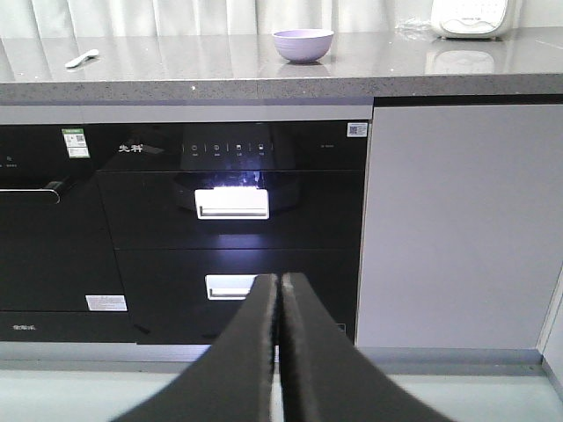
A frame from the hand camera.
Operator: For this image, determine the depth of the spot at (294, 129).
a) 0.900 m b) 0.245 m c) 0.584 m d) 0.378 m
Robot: a) 0.900 m
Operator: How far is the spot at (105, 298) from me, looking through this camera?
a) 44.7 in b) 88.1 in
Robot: a) 44.7 in
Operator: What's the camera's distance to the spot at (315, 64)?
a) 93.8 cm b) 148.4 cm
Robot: a) 93.8 cm
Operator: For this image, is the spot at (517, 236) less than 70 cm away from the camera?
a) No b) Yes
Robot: a) No
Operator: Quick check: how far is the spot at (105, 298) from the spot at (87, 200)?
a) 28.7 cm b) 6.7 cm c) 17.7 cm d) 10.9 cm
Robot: a) 28.7 cm
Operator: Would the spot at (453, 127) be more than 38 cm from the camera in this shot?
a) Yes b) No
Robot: a) Yes
